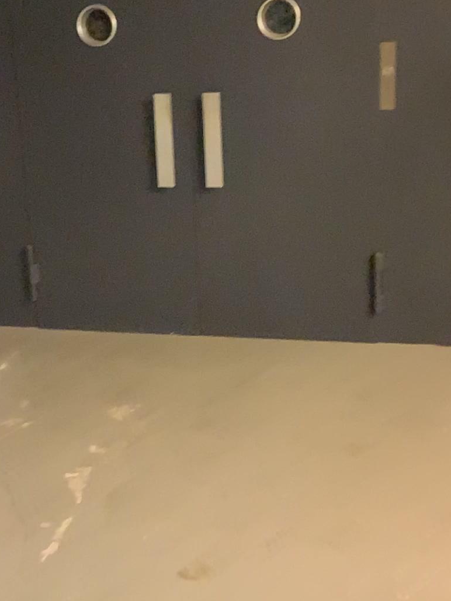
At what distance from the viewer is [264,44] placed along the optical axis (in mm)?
4208

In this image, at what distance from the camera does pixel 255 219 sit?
447 cm

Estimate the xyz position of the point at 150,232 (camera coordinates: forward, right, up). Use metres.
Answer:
(4.60, -0.37, 0.34)

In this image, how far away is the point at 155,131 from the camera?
441 centimetres

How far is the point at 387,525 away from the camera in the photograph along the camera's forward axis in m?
2.95

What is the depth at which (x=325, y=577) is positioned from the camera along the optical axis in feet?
8.85

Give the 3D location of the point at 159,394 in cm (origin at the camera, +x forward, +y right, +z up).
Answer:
(403, -28, -40)

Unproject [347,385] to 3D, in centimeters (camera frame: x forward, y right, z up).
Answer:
(405, 52, -36)

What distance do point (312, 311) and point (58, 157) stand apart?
1.47 metres

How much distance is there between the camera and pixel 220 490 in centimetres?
320

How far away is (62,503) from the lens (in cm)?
314

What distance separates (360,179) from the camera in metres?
4.30

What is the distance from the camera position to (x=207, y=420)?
12.3 ft
